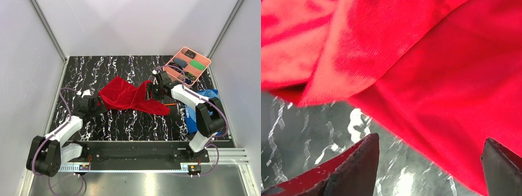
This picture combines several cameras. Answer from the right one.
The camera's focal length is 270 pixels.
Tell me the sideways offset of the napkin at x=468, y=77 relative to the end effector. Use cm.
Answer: 3.0 to the right
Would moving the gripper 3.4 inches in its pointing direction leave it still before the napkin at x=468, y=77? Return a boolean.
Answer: False
